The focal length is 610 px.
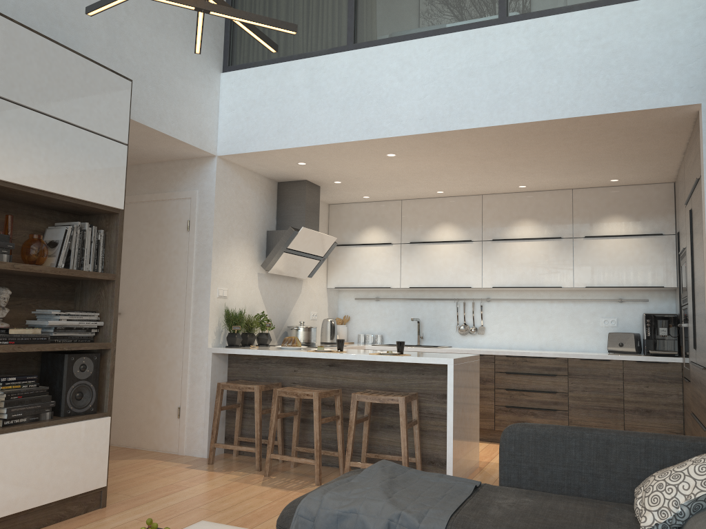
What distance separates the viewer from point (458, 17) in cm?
431

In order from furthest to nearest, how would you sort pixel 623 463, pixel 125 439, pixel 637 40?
pixel 125 439 > pixel 637 40 > pixel 623 463

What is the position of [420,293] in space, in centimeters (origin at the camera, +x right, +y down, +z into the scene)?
(74, 32, 667)

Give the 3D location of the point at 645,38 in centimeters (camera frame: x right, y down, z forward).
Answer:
(179, -139, 375)

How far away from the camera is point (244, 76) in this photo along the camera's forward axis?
4951 mm

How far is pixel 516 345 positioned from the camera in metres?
6.21

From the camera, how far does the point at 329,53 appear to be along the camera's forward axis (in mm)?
4671

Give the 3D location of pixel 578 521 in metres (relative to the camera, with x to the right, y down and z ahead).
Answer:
(0.76, 0.87, 2.07)

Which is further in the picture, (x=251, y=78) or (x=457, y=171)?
(x=457, y=171)

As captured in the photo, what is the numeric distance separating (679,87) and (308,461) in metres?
3.29

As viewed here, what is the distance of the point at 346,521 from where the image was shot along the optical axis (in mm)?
2126

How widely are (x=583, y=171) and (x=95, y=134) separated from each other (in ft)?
12.6

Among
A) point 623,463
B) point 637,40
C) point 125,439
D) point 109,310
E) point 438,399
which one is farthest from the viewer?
point 125,439

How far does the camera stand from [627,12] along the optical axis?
3.81 meters

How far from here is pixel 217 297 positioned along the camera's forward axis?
495 cm

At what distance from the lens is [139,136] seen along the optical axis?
451cm

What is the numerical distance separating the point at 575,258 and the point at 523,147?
5.54 ft

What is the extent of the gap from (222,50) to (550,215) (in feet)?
11.0

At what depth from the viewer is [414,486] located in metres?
2.38

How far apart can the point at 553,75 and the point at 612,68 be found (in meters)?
0.35

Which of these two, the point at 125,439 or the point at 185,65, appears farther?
the point at 125,439

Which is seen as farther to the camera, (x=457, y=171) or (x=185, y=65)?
(x=457, y=171)

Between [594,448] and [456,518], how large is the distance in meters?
0.74
